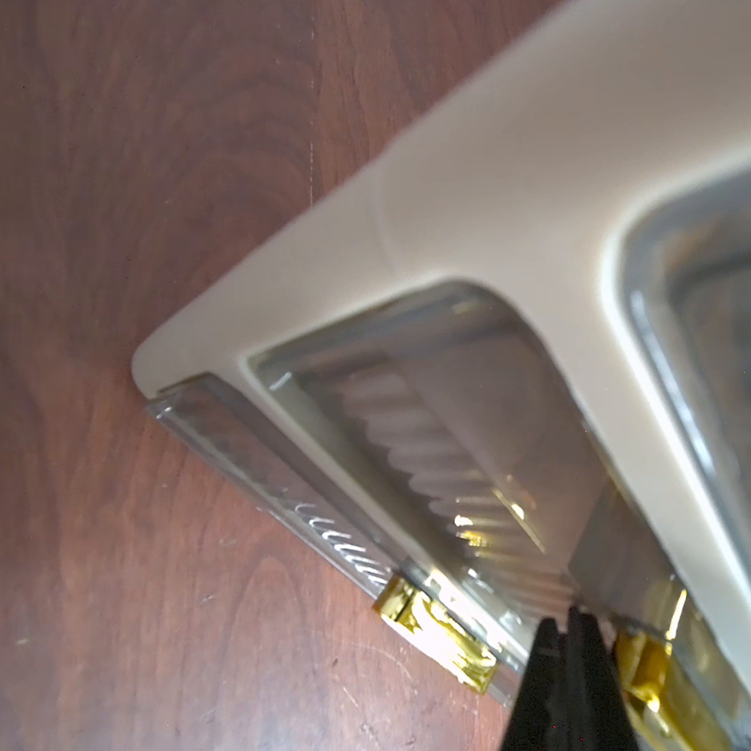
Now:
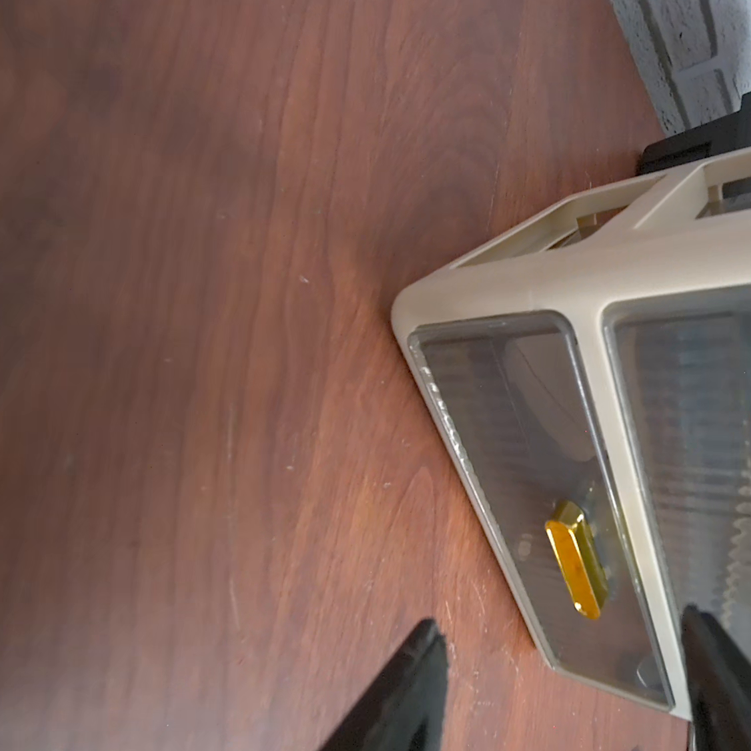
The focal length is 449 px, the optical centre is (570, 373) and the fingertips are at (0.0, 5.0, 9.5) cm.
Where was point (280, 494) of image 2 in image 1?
[15, 676]
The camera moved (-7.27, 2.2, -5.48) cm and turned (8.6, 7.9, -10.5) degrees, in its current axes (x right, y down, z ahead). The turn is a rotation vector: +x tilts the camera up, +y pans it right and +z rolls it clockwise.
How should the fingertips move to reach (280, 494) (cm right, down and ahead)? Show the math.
In image 1: (15, 676)
Lens distortion: small
Corrected for the turn = (15, 676) rotated by (-8.6, -7.9, 10.5) degrees = (-347, 720)
Parallax in x = -347 - 280 = -627 px
Pixels from centre = -347 - 570 = -917 px
Depth = (focal length * move right - pixels from centre * move ahead) / parallax = (449 * (-7.27) - (-917) * (-5.48)) / (-627) = (-3264.23 - 5025.16) / (-627) = -8289.39 / (-627) = 13.2 cm
Right of the camera: about -8.5 cm
Down from the camera: about 3.3 cm
From the fingertips = (right, down, depth) - fingertips = (-8.5, 3.3, 13.2) - (0.0, 5.0, 9.5) = (-8.5, -1.7, 3.7) cm
Between the fingers? no
